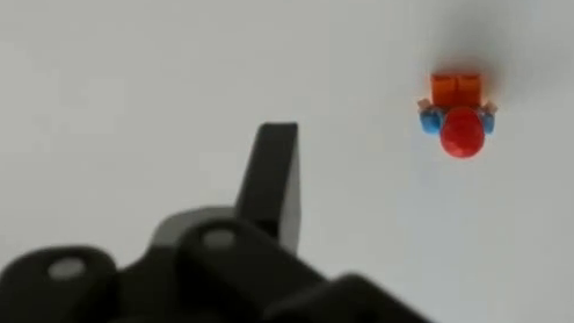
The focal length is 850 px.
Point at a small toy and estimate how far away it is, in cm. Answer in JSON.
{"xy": [456, 115], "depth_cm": 23.4}
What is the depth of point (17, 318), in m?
0.10
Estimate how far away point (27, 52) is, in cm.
27.1
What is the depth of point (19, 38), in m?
0.27
